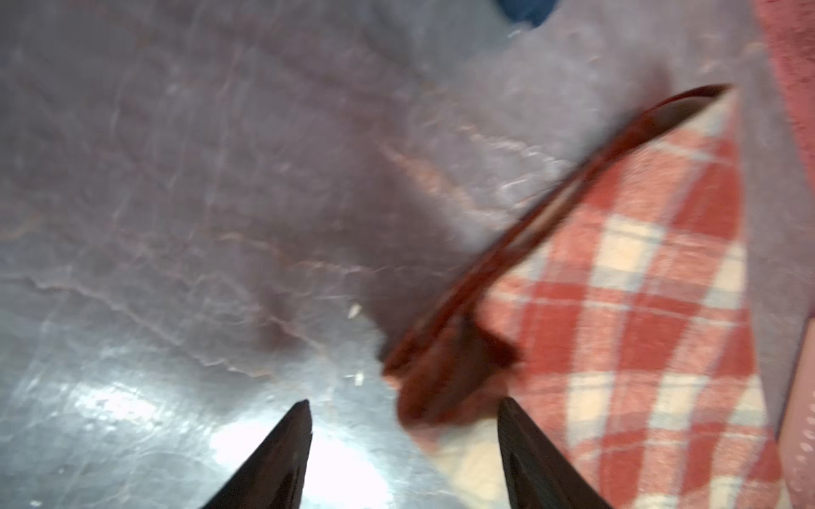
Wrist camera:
Should you shift left or right to be lined up with the plaid cloth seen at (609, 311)?
right

Suppose you drive the end effector forward by 0.2 meters. Would you still come up short of the plaid cloth?
no

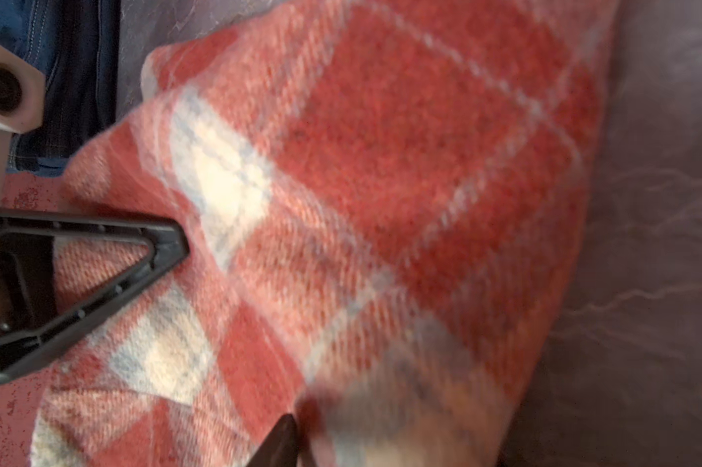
Should you shift left or right to be lined up with the cloth seen at (42, 3)?
left

Suppose you drive the end effector forward by 0.37 meters. Would you still come up short of the cloth seen at (42, 3)?
no

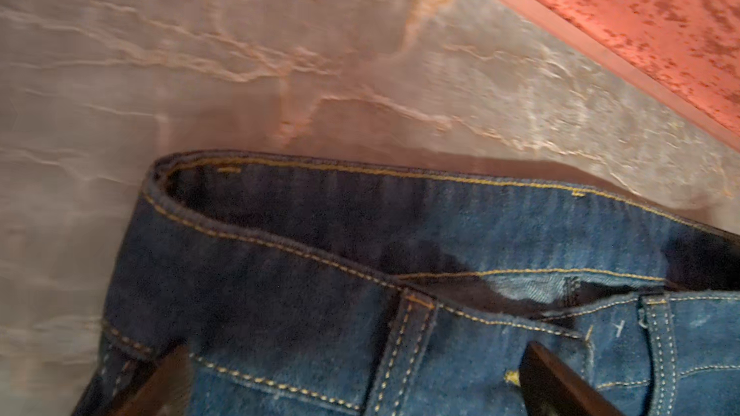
Should you shift left or right to be lined up with the waistband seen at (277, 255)?
left

Suppose you drive the end effector forward by 0.03 meters. Would you still come up short of the waistband?
no

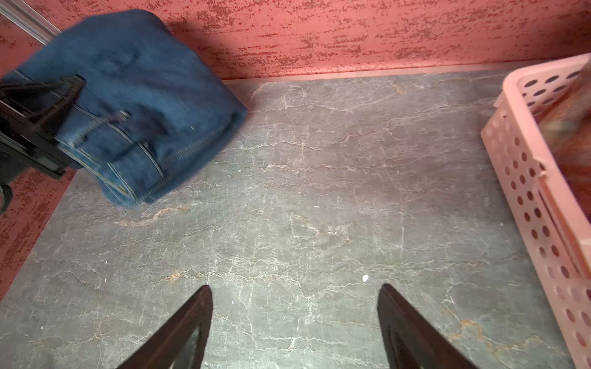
Should you shift left or right to be lined up with the cloth seen at (157, 114)?
left

Suppose you drive the end effector forward by 0.19 meters. Would you still come up short of the pink basket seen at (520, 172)?
no

